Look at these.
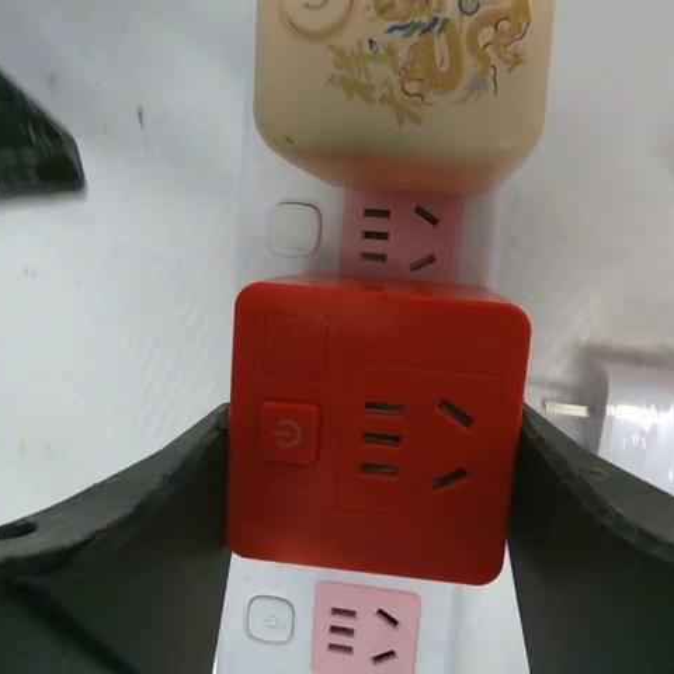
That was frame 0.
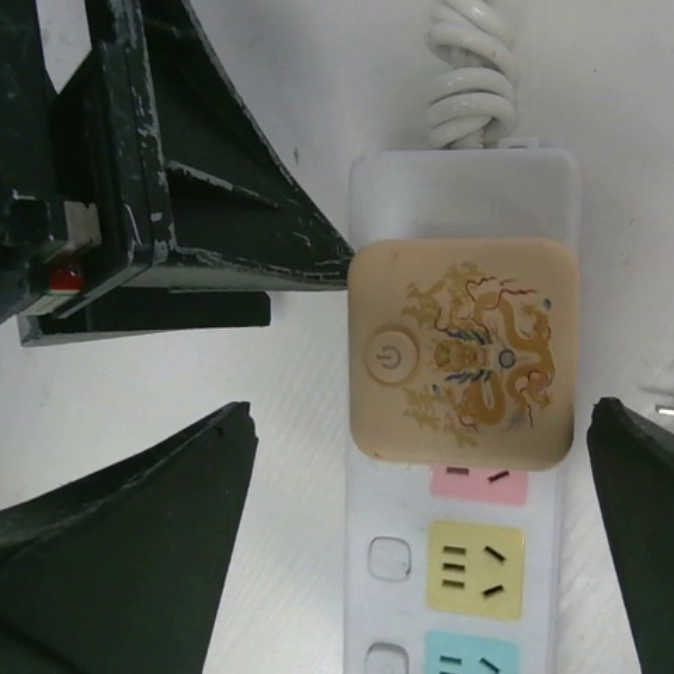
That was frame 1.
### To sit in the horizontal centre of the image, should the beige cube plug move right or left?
Left.

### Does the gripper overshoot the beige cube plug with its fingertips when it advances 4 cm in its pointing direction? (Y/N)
Y.

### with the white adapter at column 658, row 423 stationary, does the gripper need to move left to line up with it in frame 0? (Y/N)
N.

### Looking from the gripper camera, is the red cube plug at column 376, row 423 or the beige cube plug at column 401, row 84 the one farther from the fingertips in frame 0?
The beige cube plug.

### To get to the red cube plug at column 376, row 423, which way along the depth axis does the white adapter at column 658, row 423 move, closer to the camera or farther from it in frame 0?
Closer.

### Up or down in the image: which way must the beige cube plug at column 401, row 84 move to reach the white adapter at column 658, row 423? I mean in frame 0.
Down.

